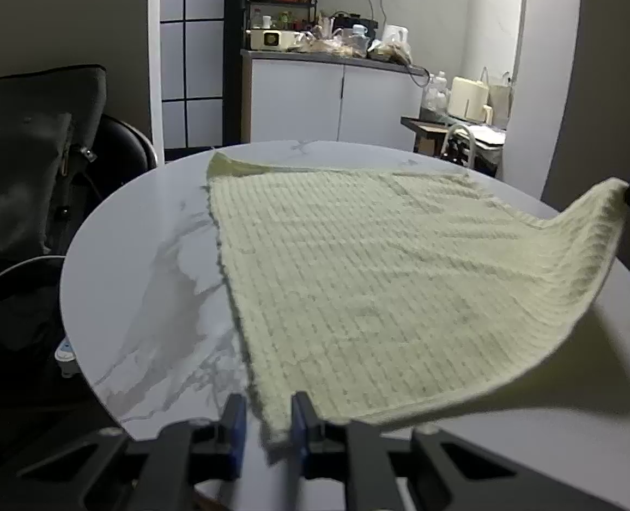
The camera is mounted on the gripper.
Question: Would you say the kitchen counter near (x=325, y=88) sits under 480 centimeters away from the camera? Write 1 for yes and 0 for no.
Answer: 1

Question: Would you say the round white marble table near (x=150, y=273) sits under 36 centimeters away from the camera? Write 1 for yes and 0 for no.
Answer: 1

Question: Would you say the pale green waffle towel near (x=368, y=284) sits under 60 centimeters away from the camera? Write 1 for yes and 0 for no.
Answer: 1

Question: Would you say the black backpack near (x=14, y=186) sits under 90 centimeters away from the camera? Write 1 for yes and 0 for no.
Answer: 1

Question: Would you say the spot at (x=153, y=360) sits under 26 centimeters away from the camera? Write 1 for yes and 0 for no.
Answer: 1

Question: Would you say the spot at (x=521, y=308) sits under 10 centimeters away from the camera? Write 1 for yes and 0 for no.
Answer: 0

